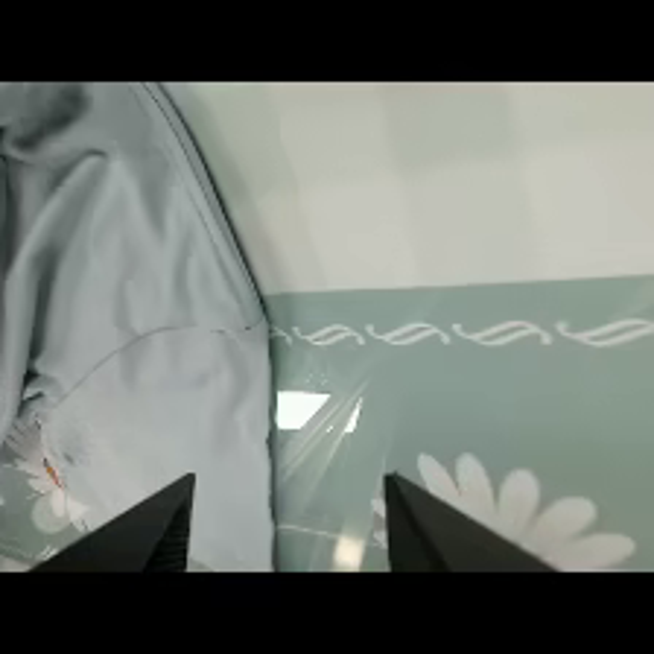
### Is the distance from the camera to the spot at (483, 424) smaller than the distance from the camera to the spot at (205, 416)?
A. Yes B. No
A. Yes

### Guess how far the spot at (509, 334) is from the lens.
A. 236 millimetres B. 111 millimetres
A. 236 millimetres

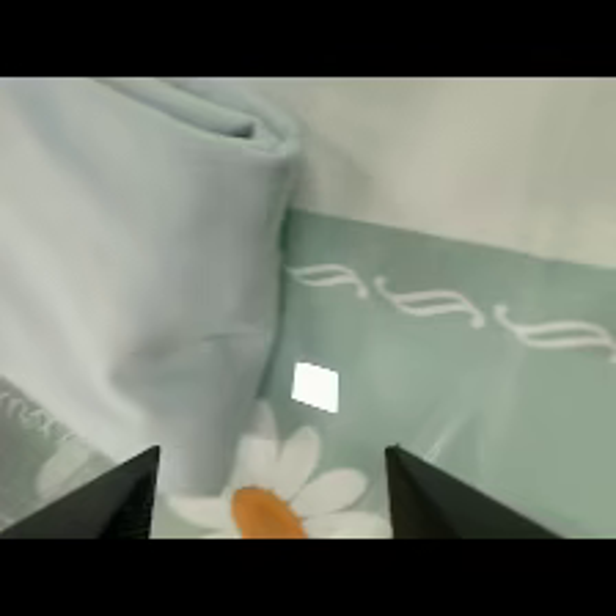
### Is the distance from the camera to the spot at (268, 199) smaller than the distance from the camera to the spot at (614, 248)?
A. No B. Yes
A. No

### Guess how far the spot at (317, 287) is from the lens.
A. 428 millimetres B. 201 millimetres C. 909 millimetres D. 1931 millimetres
B. 201 millimetres

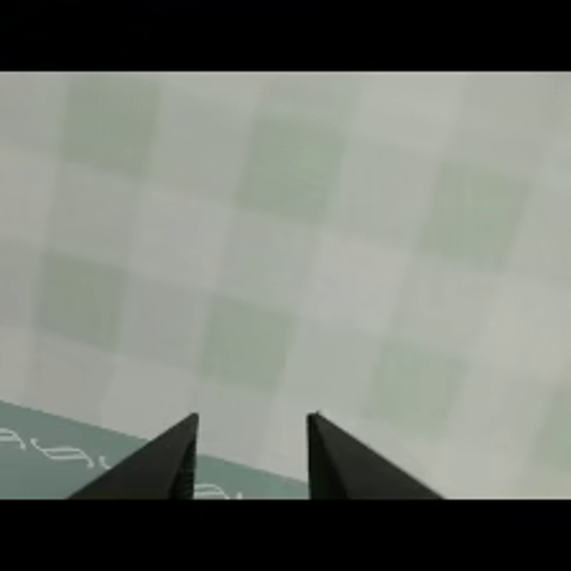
### Guess how far the spot at (477, 210) is from the lens.
A. 244 millimetres B. 420 millimetres C. 723 millimetres
A. 244 millimetres

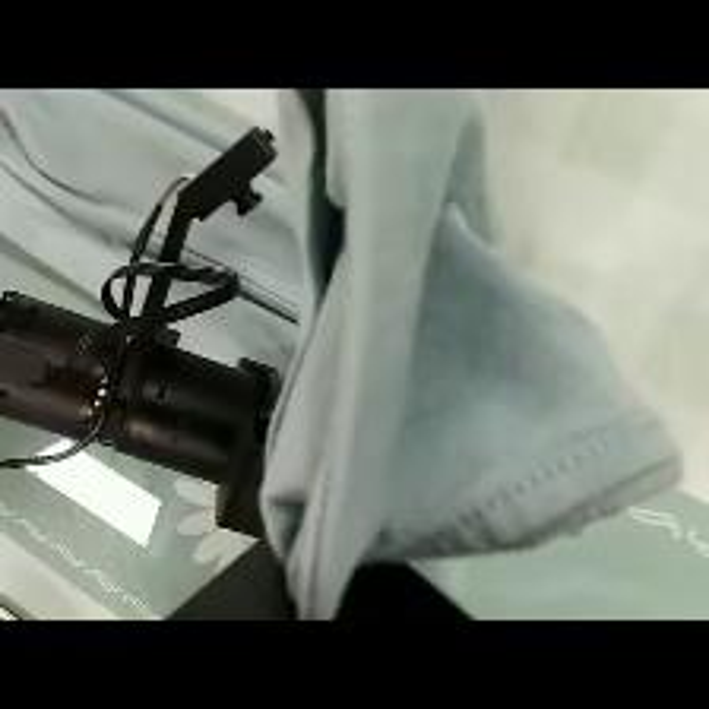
### Guess how far the spot at (87, 131) is from the lens.
A. 914 millimetres B. 644 millimetres C. 453 millimetres
C. 453 millimetres

